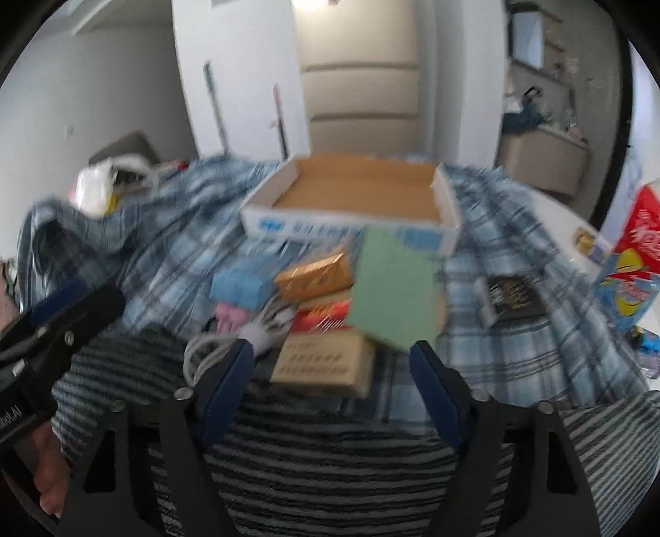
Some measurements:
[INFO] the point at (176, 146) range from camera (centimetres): 260.6
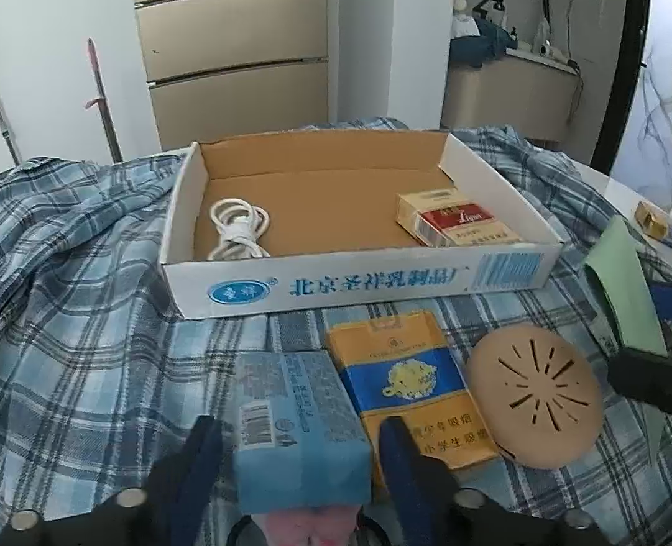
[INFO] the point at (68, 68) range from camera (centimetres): 106.9
